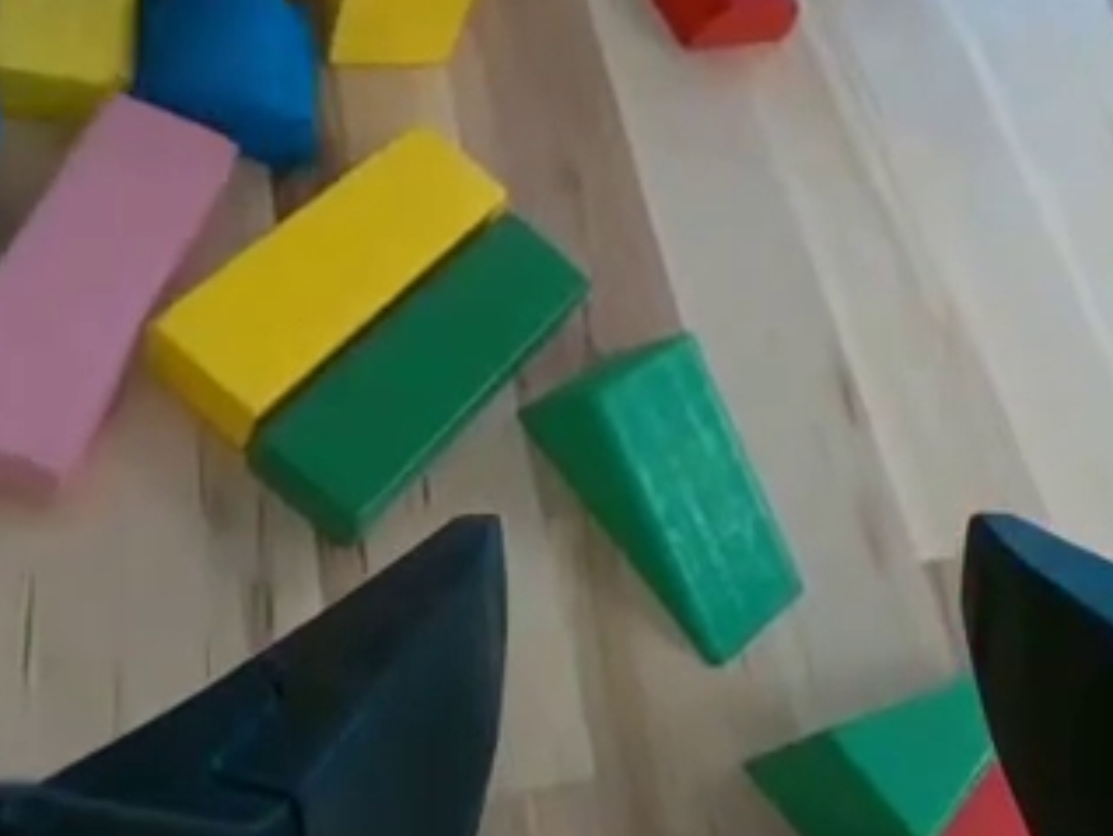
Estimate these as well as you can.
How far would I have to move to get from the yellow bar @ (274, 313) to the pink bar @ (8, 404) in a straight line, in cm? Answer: Best guess: 4.5 cm.
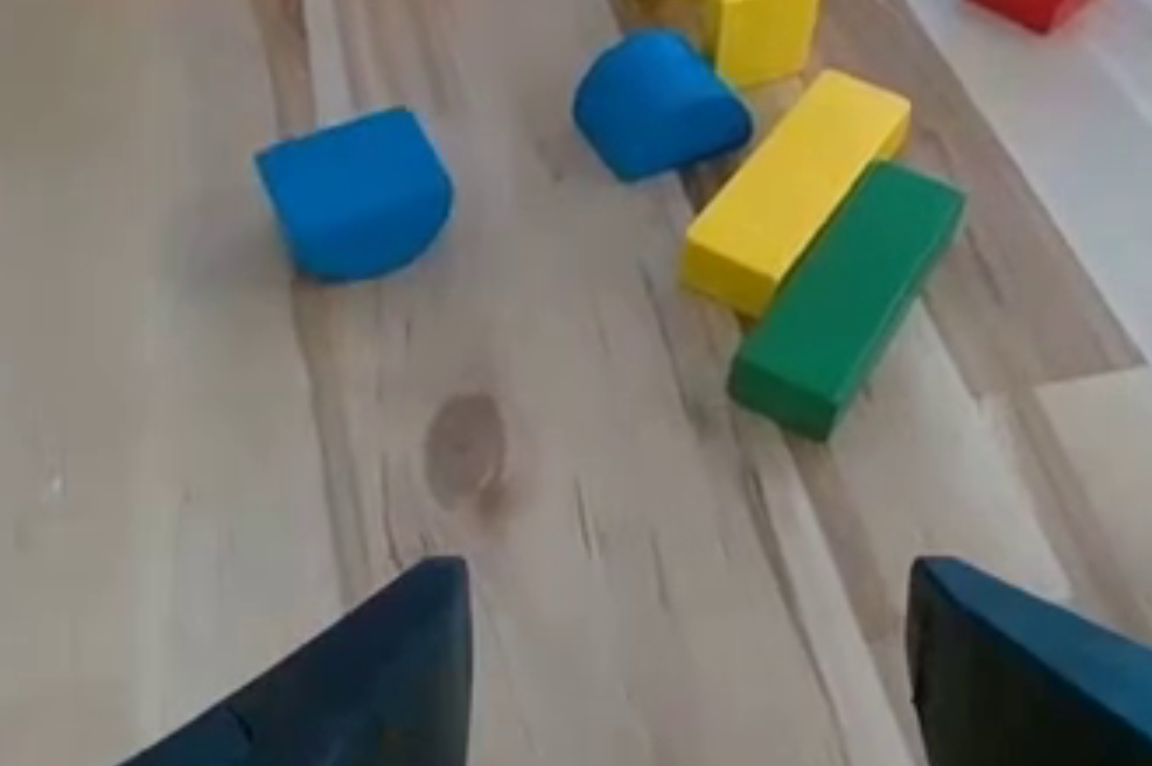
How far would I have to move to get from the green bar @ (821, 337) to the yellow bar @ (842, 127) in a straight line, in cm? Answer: Best guess: 6.8 cm.
